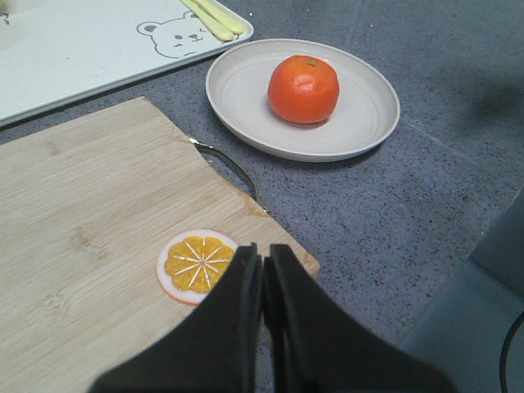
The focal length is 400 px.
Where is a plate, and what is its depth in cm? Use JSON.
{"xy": [364, 118], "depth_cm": 43.6}
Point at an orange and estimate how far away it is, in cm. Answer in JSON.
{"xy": [303, 89], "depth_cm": 37.7}
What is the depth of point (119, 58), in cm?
45.7
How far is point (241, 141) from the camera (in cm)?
39.3
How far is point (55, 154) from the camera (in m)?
0.328
